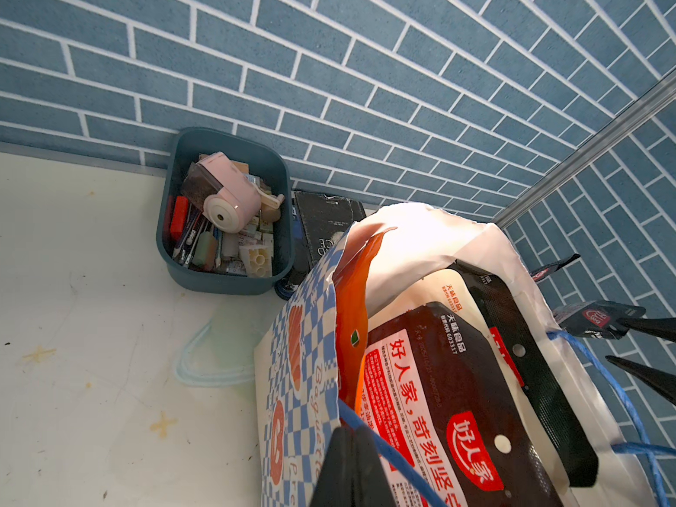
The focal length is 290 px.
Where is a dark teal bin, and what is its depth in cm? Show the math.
Pixel: (197, 140)
Endpoints: (217, 293), (241, 138)
Size in pixels = sqrt((241 - 217)**2 + (293 - 138)**2) = 157 px
Physical size ~ 24.1 cm
Depth = focal length * physical size / size in pixels = 290 * 24.1 / 157 = 44.5 cm
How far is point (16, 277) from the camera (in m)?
0.313
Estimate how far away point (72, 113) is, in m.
0.383
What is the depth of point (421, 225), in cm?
22.4
